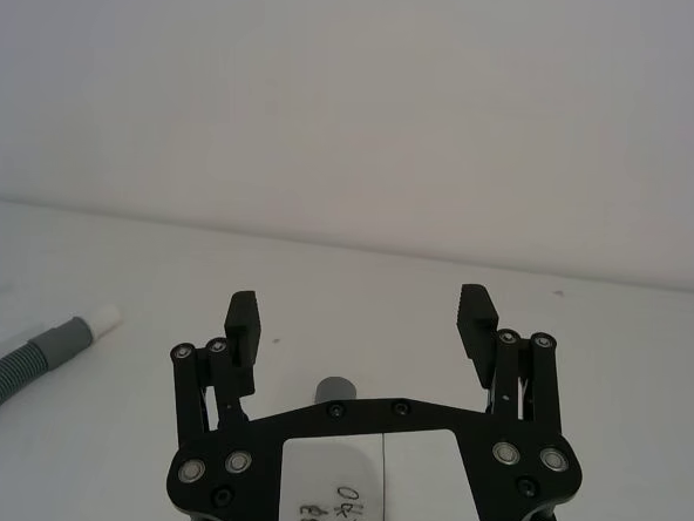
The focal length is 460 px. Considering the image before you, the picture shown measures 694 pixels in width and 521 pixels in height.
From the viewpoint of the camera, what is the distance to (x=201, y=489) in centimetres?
10.2

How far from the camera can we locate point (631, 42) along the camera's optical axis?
35.7cm

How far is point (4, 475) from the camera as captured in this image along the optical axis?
0.832 ft

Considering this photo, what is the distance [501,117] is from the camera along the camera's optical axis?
404mm

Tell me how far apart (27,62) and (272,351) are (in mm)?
384

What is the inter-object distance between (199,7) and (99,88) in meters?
0.140

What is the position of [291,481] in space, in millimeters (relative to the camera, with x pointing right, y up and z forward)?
(-12, -49, 102)

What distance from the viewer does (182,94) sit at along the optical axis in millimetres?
440

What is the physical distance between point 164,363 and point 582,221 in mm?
391

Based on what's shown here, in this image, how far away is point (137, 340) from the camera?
1.152 ft

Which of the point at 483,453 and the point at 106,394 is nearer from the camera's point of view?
the point at 483,453

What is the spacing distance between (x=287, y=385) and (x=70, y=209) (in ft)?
1.230

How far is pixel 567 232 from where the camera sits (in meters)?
0.450

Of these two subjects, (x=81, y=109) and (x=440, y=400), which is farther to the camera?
(x=81, y=109)

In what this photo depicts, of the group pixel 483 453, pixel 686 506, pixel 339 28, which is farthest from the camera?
pixel 339 28

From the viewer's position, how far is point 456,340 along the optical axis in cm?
37.1

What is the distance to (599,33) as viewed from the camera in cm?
35.7

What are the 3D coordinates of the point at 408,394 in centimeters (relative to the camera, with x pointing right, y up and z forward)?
(4.2, -9.3, 31.9)

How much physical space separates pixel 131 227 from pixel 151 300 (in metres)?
0.143

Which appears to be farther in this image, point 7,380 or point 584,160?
point 584,160

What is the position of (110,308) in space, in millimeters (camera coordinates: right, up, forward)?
(-191, -38, 369)

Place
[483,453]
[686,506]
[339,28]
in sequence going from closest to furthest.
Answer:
[483,453]
[686,506]
[339,28]

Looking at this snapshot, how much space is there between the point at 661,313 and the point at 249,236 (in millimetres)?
404
